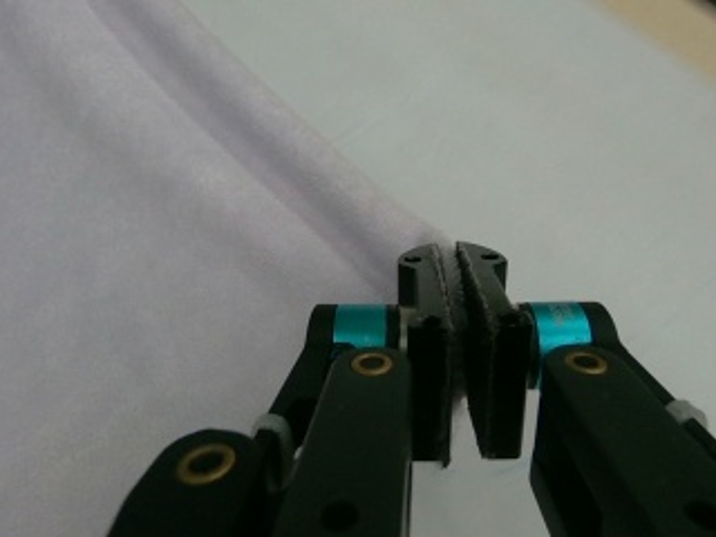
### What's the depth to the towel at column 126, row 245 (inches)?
6.8 in.

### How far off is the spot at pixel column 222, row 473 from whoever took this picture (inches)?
2.2 in.

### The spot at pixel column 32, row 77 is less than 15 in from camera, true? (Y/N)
Y.

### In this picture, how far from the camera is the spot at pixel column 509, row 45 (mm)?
214 mm.

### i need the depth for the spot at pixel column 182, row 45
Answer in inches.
8.4 in.

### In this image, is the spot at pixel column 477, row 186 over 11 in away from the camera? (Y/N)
N.

